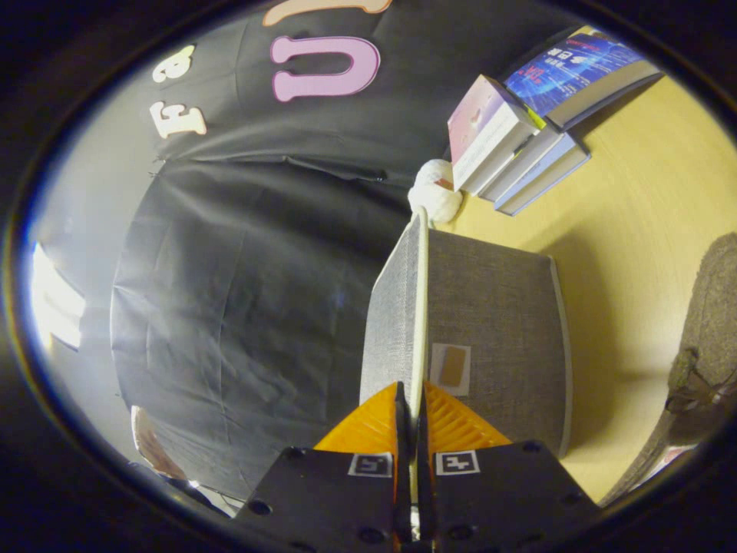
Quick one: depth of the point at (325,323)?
74.5 centimetres
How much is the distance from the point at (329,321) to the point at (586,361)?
67.6 centimetres
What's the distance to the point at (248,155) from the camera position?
83.3 centimetres
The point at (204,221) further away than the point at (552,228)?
yes
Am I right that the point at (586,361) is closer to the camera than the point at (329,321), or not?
yes
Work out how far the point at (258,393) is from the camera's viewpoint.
65.9 centimetres
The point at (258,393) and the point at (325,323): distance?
35.0 centimetres
